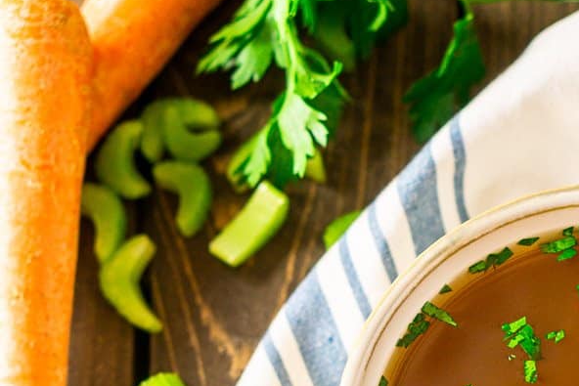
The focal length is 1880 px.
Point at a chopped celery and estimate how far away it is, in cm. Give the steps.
Pixel: (128, 281)
Endpoints: (126, 241), (136, 327)
Span in pixels = √((136 - 126)² + (327 - 241)²) = 87 px
Physical span ≈ 2.6 cm
Depth = focal length · physical span / span in pixels = 1880 · 2.6 / 87 = 56.2 cm
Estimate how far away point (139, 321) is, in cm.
57.3
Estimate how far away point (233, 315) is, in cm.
57.5
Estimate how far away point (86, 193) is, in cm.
58.5
